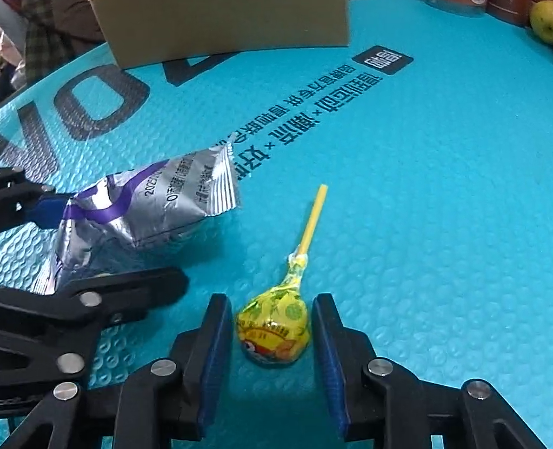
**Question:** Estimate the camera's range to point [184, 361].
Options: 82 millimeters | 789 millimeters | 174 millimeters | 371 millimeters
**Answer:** 82 millimeters

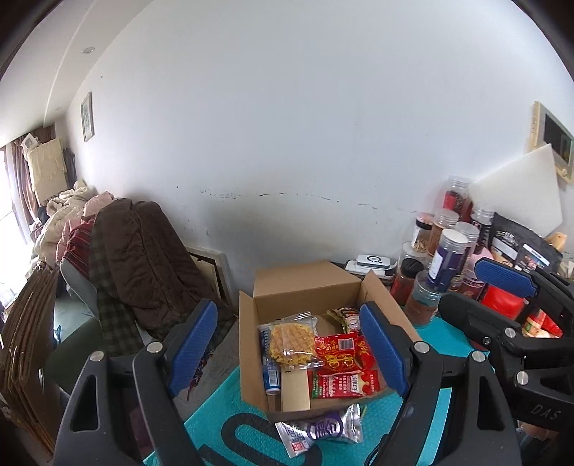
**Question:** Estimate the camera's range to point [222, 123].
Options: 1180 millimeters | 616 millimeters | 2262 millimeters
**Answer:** 616 millimeters

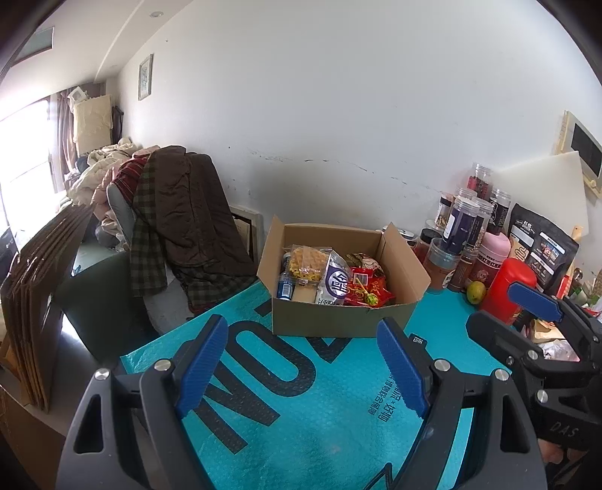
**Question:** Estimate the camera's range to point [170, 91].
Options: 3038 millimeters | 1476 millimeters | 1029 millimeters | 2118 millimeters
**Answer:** 1029 millimeters

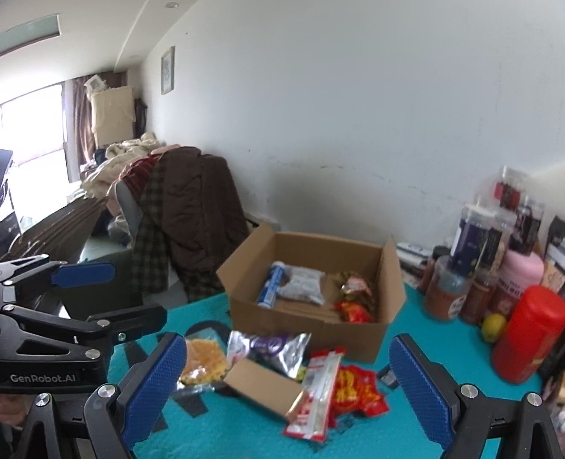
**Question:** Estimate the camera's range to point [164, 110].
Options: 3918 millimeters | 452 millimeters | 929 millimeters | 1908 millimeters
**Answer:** 1908 millimeters

